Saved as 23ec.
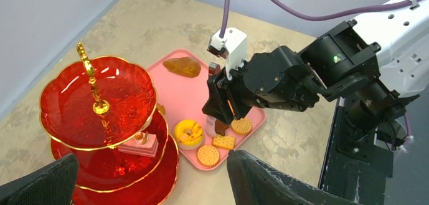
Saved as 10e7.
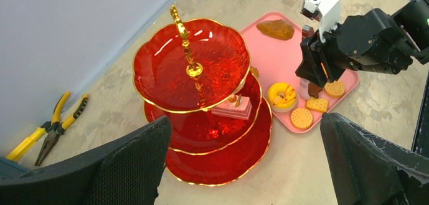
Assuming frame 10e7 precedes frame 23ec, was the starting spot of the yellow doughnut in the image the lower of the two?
no

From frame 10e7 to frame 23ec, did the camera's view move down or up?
up

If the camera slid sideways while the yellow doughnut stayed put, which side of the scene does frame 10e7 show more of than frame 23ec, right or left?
left

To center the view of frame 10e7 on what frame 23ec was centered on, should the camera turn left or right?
right

